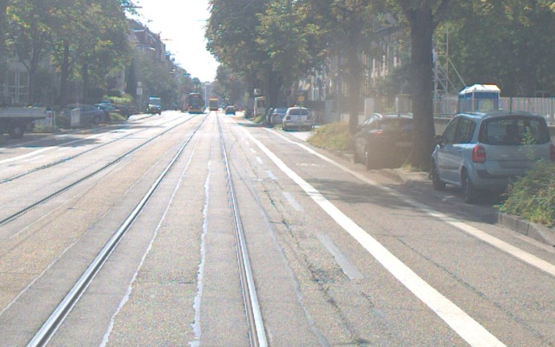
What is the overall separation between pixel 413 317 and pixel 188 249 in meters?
3.76

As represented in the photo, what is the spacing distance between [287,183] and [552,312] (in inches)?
483

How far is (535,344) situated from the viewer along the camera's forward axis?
680 cm

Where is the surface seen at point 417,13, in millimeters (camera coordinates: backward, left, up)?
(-23875, -3437, 3742)

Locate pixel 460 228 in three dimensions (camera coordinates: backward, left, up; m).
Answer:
(-13.56, -2.52, -0.72)

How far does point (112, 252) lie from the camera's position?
10478 millimetres

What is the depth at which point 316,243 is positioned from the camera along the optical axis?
11.4m

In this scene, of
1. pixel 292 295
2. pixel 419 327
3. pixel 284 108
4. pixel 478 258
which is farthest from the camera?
pixel 284 108

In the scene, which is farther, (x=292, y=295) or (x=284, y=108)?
(x=284, y=108)

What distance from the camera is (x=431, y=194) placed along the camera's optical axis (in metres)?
19.7

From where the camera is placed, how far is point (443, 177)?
65.2ft

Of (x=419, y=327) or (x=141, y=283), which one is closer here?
(x=419, y=327)

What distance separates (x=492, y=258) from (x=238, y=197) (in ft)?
21.8

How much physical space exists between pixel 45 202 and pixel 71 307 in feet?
27.3

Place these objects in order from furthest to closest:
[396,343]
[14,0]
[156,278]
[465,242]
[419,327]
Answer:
[14,0] > [465,242] > [156,278] > [419,327] > [396,343]

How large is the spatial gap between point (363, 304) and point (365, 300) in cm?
25

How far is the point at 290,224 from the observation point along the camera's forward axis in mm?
13083

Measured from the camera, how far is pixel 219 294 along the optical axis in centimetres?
807

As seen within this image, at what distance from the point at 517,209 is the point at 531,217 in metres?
0.80

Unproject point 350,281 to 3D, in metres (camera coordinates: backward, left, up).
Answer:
(-9.01, -0.66, -0.93)

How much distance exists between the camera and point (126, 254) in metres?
10.3

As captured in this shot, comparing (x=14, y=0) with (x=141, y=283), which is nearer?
(x=141, y=283)

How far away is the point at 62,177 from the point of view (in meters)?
20.3
